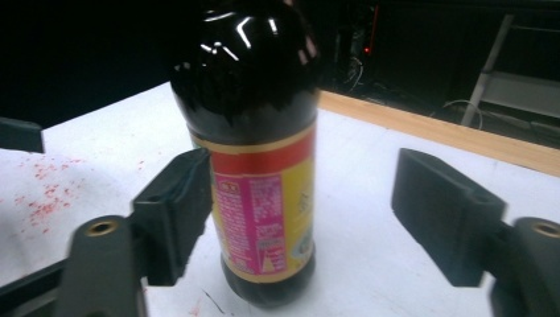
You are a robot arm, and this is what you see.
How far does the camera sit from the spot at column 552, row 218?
about 24.2 centimetres

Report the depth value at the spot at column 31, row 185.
about 30.4 centimetres

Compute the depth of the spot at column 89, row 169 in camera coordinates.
about 32.3 centimetres

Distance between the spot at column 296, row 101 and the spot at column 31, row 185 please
about 33.8 centimetres

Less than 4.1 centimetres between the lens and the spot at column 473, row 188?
no

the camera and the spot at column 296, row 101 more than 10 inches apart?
no

